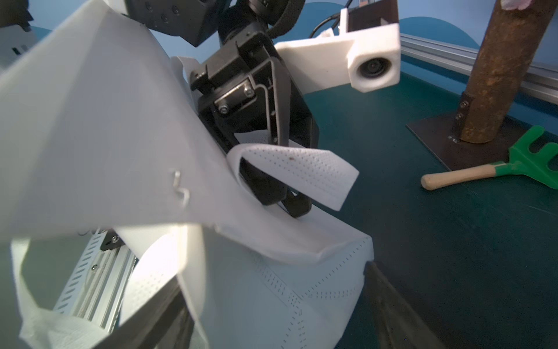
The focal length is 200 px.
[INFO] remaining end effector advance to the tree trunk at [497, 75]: 21.8 cm
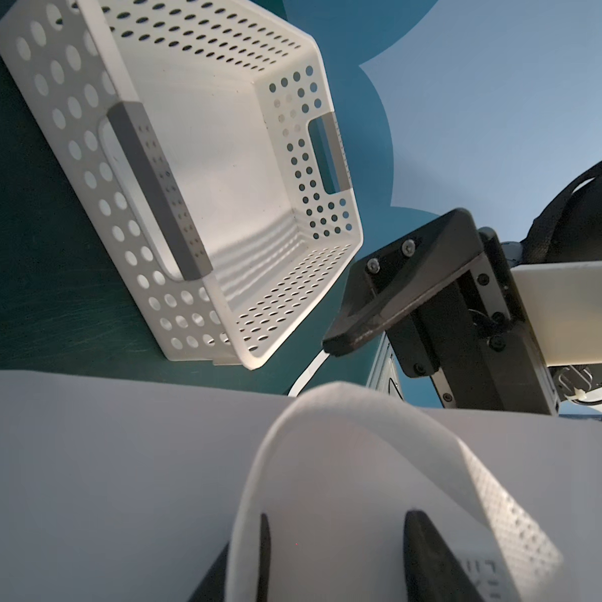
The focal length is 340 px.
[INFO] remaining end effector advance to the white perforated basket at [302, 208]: 38.3 cm
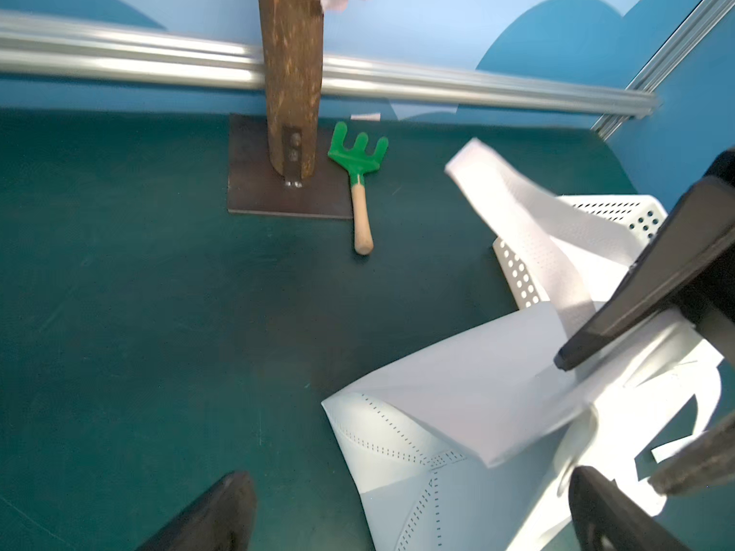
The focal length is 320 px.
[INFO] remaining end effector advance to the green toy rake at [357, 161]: 37.0 cm
